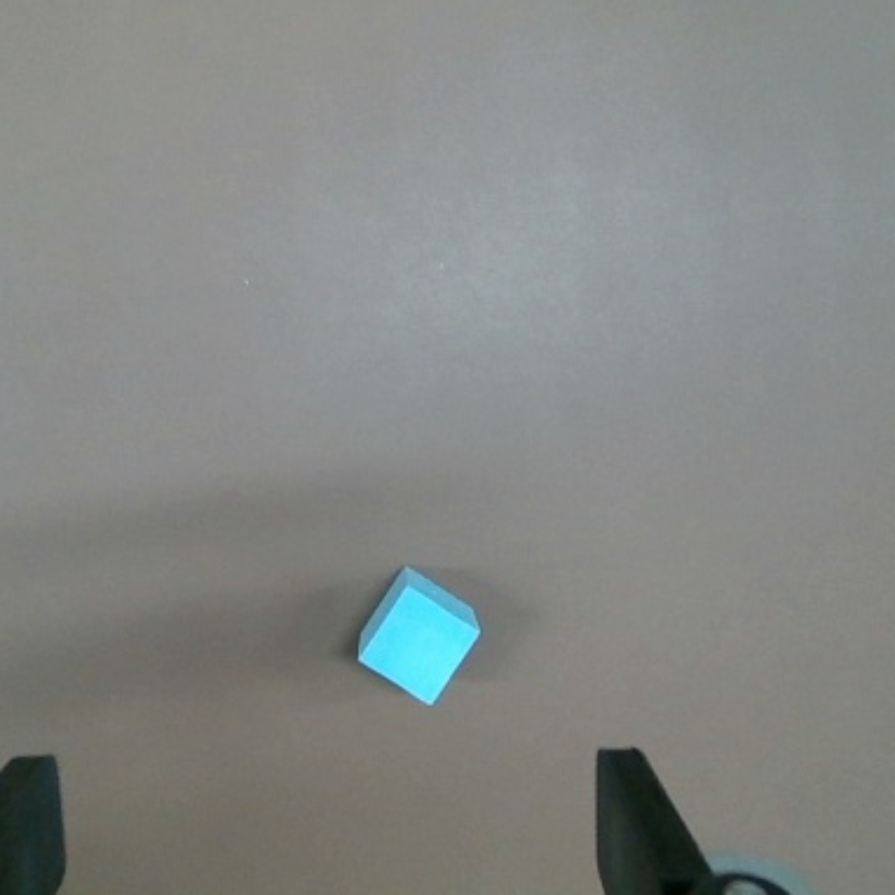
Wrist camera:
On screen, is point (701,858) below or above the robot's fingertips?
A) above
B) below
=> B)
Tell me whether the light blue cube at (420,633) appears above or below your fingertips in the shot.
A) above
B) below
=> A)
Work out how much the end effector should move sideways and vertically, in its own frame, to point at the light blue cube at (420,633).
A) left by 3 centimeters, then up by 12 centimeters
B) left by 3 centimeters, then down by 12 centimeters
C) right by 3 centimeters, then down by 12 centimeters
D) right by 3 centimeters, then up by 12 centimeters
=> C)
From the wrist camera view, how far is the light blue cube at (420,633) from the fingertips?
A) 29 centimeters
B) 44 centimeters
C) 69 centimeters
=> B)
